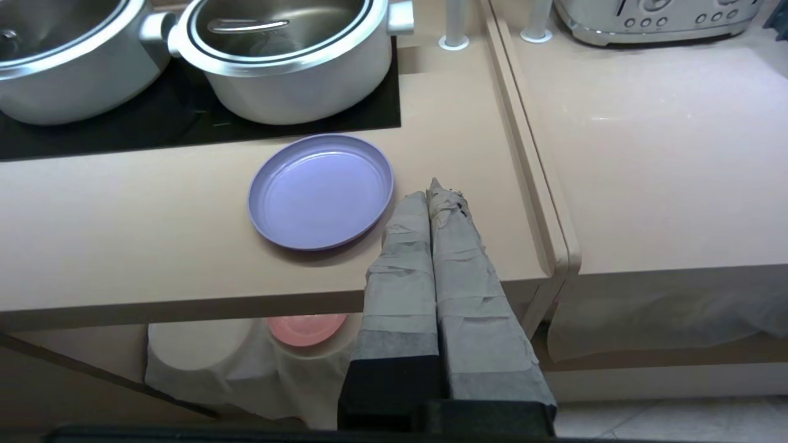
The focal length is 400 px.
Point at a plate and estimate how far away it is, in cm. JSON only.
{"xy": [321, 192], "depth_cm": 54.9}
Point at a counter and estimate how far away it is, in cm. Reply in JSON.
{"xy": [123, 247], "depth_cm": 53.0}
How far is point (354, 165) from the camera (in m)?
0.566
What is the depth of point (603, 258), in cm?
45.7
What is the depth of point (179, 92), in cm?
71.4
